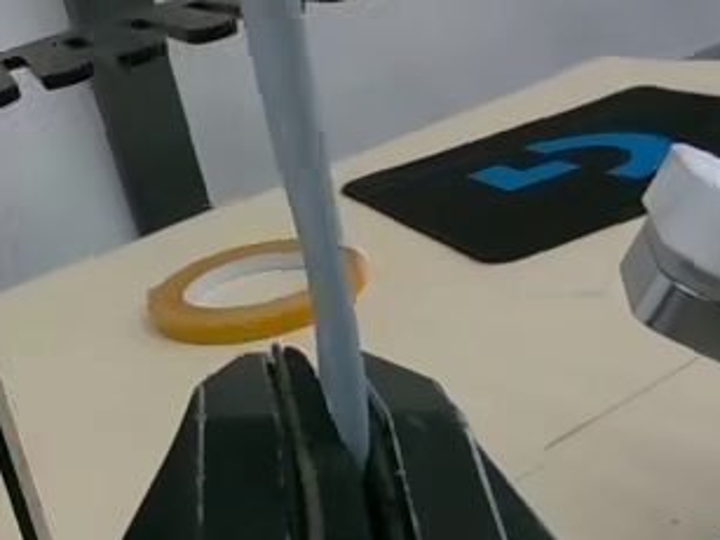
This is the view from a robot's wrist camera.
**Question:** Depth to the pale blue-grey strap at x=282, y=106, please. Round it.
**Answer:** Close to 6 cm.

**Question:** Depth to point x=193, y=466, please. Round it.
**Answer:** Close to 7 cm.

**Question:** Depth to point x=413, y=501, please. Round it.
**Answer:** Close to 7 cm.

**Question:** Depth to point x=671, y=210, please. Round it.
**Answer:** Close to 15 cm.

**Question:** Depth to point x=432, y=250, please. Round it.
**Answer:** Close to 53 cm.

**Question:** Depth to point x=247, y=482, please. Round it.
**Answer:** Close to 7 cm.

